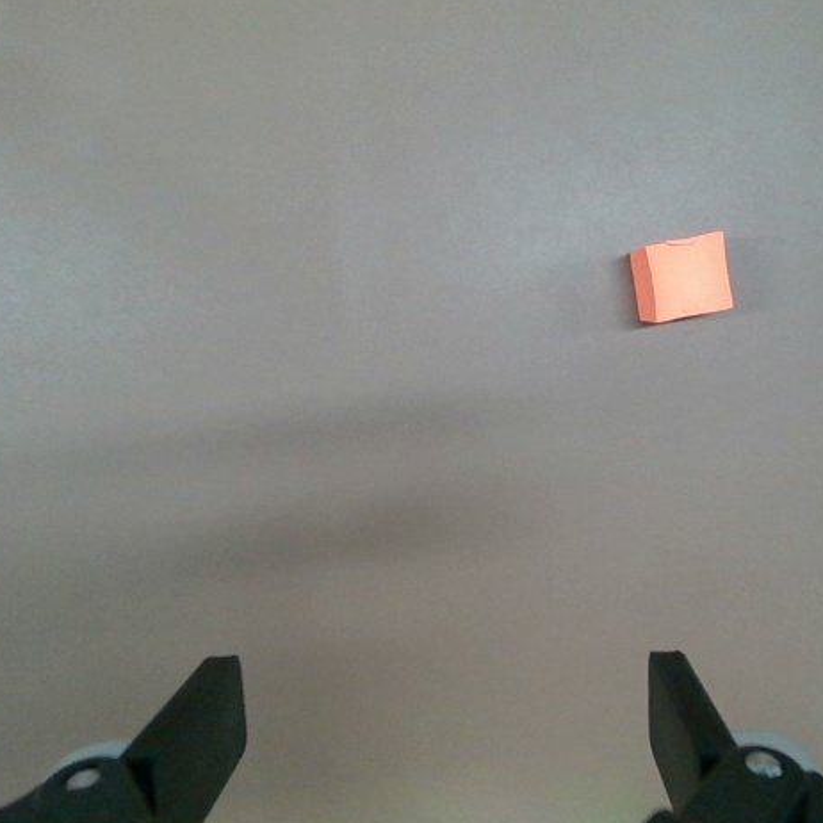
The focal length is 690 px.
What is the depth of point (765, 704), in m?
0.640
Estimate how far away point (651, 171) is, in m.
0.575
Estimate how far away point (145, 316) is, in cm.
59.5
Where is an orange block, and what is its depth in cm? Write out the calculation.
Position in the image: (679, 275)
Edge pixels: (635, 287), (728, 269)
Apparent size = √((728 - 635)² + (287 - 269)²) = 95 px
True size ≈ 7.4 cm
Depth = focal length · true size / apparent size = 690 · 7.4 / 95 = 53.7 cm
